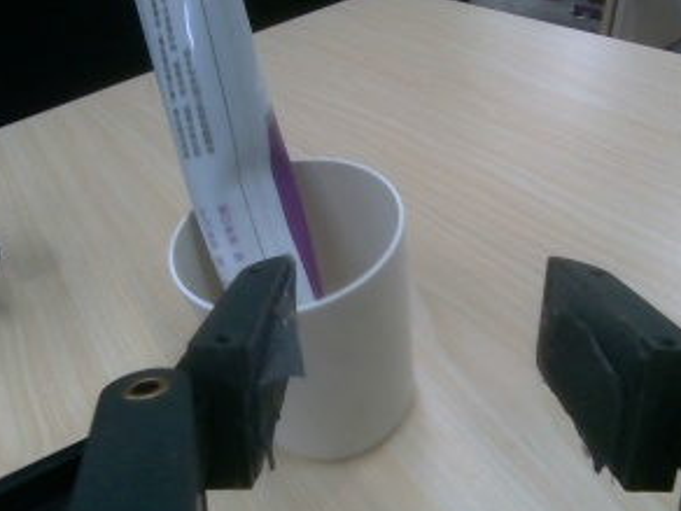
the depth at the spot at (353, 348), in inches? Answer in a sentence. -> The camera sees the spot at (353, 348) at a depth of 6.2 inches.
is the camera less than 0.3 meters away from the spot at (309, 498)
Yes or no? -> yes
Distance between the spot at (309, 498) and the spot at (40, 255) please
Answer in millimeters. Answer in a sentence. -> Going straight from the spot at (309, 498) to the spot at (40, 255) covers 250 millimeters.
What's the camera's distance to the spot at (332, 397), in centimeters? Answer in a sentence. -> The spot at (332, 397) sits 17.3 centimeters from the camera.
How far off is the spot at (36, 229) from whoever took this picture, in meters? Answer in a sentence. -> The camera is separated from the spot at (36, 229) by 0.363 meters.
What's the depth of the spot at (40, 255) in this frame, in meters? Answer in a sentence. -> From the lens, the spot at (40, 255) is about 0.340 meters away.
